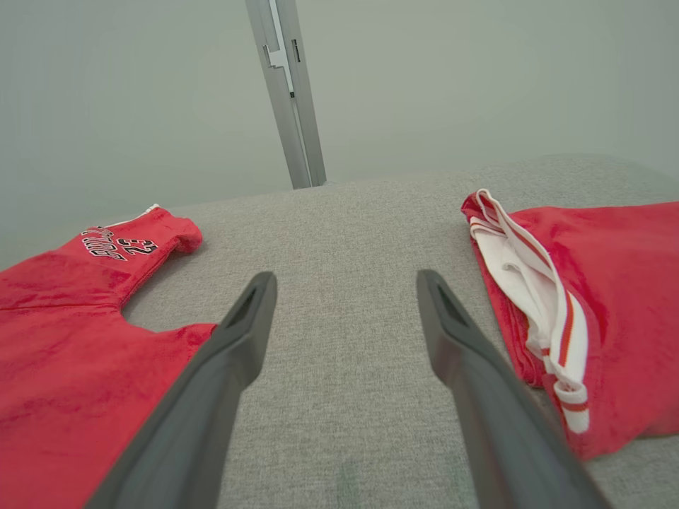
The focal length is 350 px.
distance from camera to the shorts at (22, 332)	220 millimeters
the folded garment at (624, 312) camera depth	176 millimeters
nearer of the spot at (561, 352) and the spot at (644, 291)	The spot at (561, 352)
